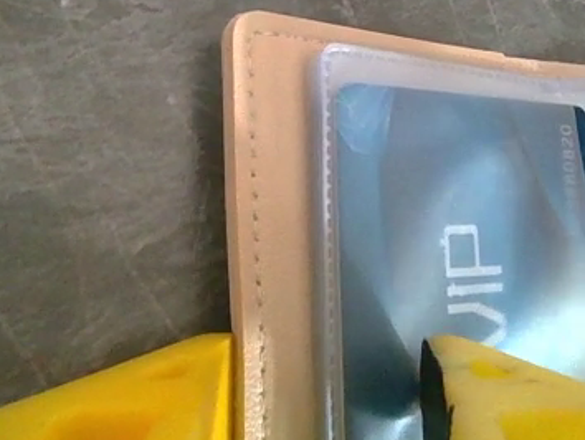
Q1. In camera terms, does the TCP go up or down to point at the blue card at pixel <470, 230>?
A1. Up

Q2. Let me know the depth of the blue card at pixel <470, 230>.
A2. 103 millimetres

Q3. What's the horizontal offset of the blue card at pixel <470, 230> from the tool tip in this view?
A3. 21 millimetres to the right

